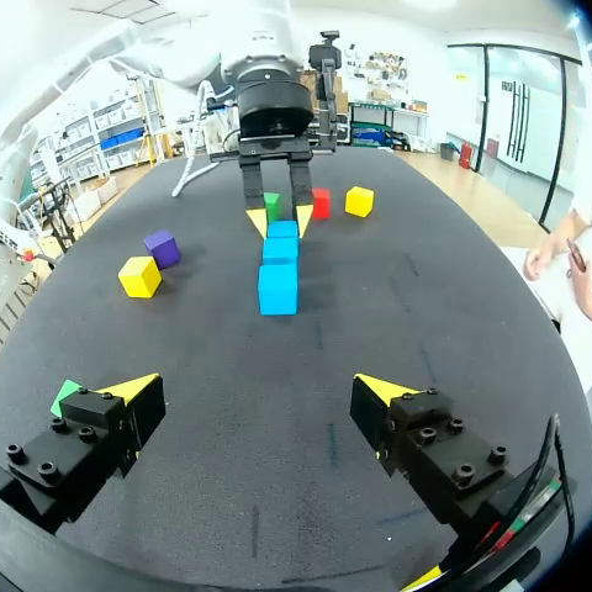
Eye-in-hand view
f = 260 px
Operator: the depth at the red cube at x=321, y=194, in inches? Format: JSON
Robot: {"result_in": 12.7}
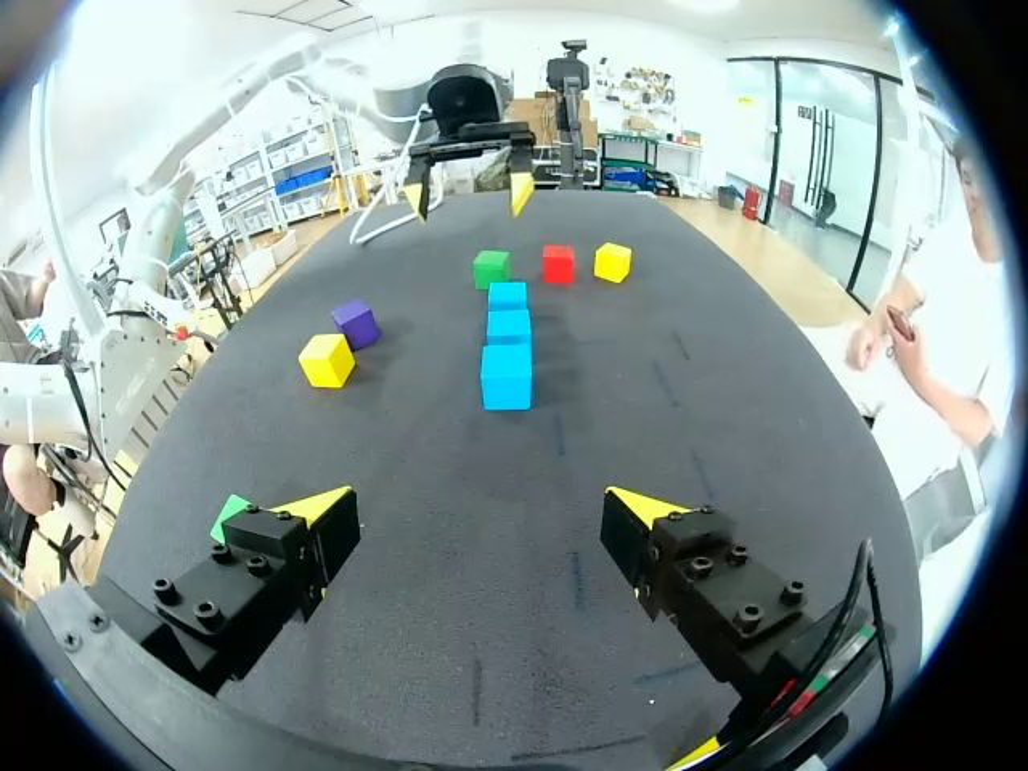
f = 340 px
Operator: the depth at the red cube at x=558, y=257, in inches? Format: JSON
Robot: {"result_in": 12.5}
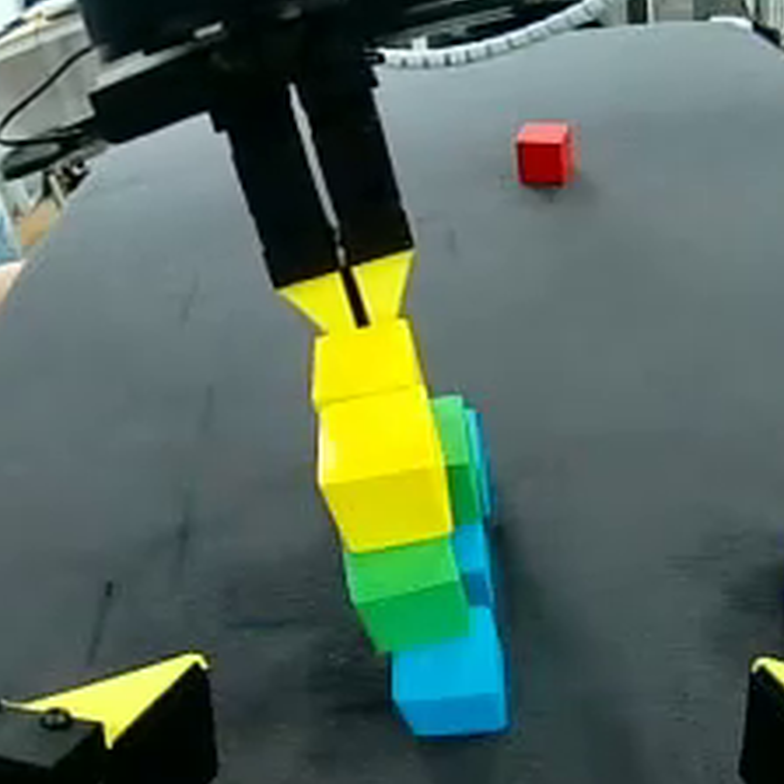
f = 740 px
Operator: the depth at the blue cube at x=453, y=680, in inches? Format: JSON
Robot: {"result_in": 8.0}
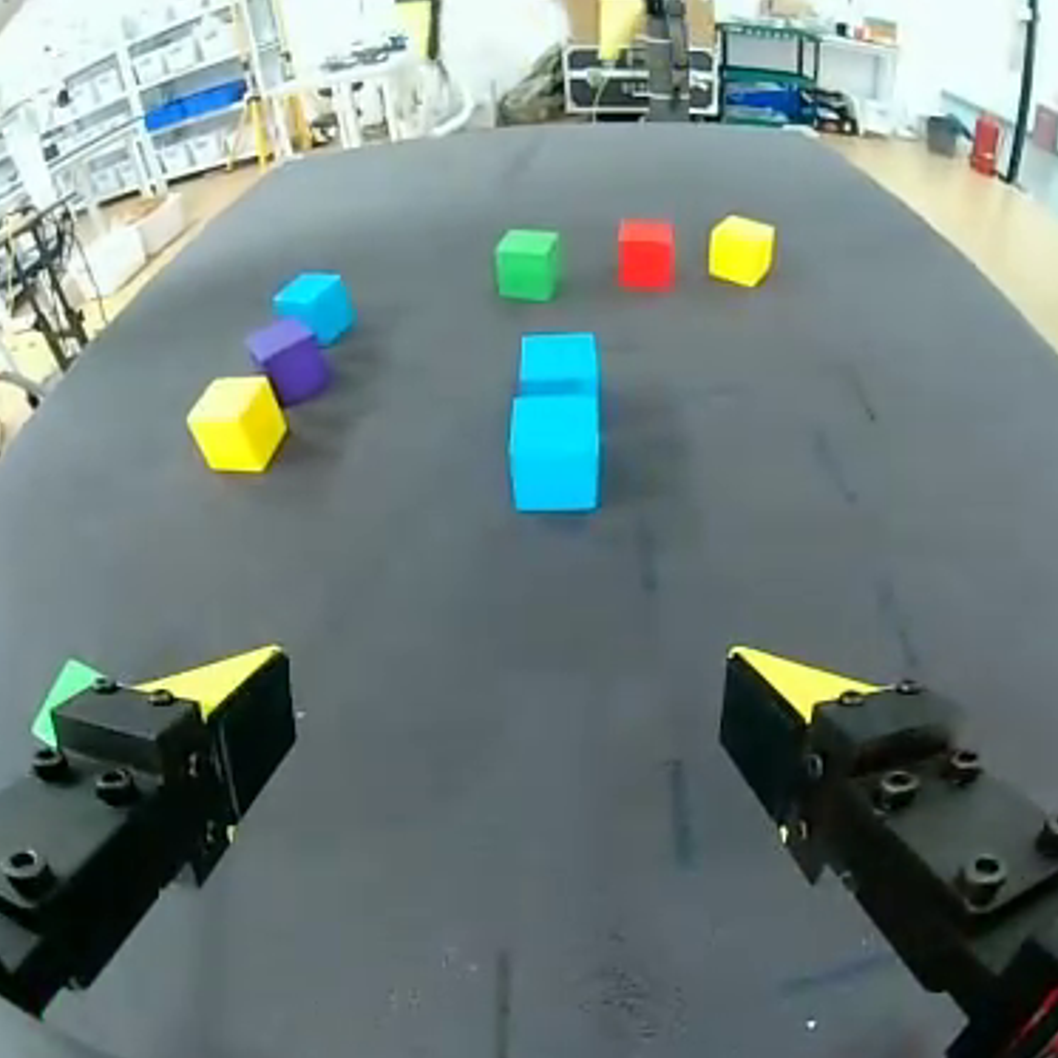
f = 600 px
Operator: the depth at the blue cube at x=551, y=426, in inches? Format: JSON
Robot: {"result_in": 8.1}
